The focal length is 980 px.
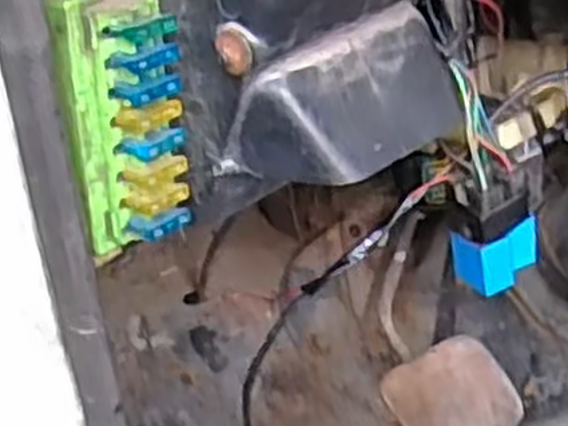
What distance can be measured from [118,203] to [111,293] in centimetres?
33.8

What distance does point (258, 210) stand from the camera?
712 mm

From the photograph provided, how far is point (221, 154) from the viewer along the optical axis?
1.085ft

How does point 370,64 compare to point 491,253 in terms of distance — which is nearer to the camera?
point 370,64

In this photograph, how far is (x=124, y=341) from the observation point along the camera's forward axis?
60.5 centimetres

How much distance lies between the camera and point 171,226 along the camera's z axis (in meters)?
0.327

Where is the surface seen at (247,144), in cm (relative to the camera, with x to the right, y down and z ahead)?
(-1.2, -2.3, 32.9)

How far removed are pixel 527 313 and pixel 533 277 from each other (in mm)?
22

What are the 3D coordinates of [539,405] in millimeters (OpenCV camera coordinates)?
(154, 117, 615)

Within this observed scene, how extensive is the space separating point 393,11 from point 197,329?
12.43 inches

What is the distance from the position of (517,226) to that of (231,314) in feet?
0.816

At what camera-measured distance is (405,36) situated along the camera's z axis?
13.61 inches

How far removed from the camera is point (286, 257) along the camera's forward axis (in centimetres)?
67.5

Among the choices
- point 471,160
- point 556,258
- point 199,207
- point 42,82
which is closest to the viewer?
point 42,82

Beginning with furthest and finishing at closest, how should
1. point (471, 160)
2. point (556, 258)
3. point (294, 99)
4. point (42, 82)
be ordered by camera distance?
point (556, 258)
point (471, 160)
point (294, 99)
point (42, 82)

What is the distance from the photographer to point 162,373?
0.582 meters

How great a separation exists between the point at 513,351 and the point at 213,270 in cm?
20.0

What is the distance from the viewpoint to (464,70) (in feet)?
1.351

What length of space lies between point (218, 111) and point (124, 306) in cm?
34.1

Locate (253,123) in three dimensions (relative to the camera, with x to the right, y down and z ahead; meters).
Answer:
(-0.010, -0.030, 0.323)

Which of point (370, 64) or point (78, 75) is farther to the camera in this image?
point (370, 64)

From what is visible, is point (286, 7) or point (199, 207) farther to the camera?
point (199, 207)

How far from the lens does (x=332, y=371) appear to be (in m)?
0.633
